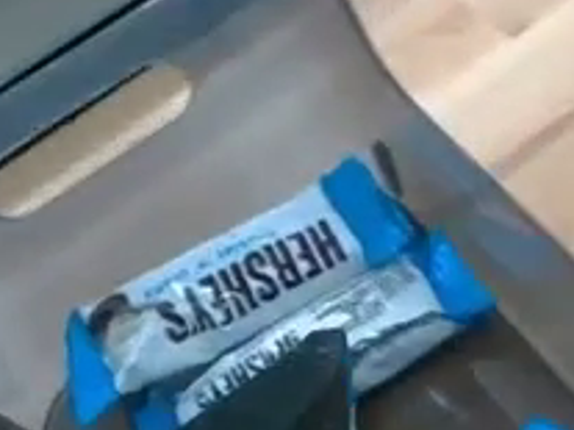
depth separation the point at x=173, y=95 to the point at x=467, y=115 (inches): 1.4
depth of the point at x=40, y=375 (inches): 10.6
the point at x=48, y=387 vs the point at x=572, y=298 nearer camera: point at x=572, y=298
the point at x=353, y=176 vs the point at x=547, y=425 farther: point at x=353, y=176
